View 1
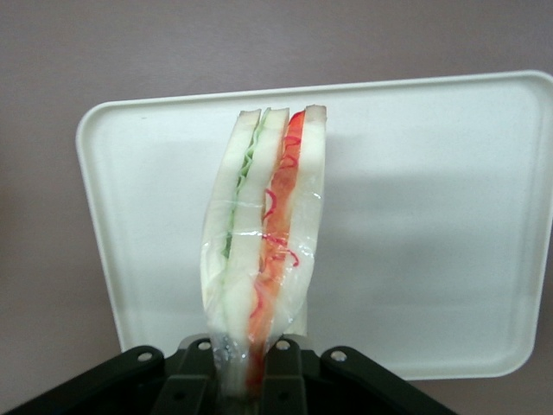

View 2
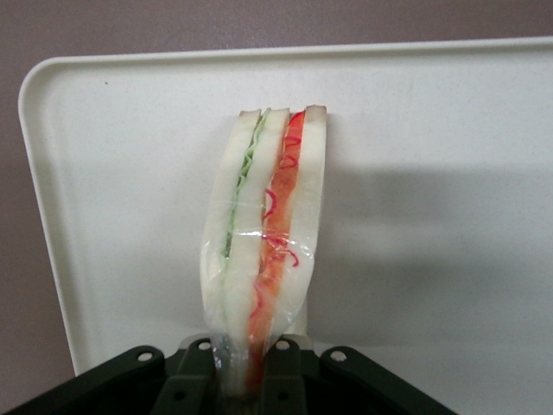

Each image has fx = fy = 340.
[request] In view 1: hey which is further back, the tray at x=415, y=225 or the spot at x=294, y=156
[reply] The tray at x=415, y=225
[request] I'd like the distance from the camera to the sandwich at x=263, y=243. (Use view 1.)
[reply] 13.3 cm
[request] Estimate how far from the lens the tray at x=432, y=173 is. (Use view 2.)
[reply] 19.2 cm
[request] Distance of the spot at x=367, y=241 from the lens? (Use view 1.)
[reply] 28.9 cm
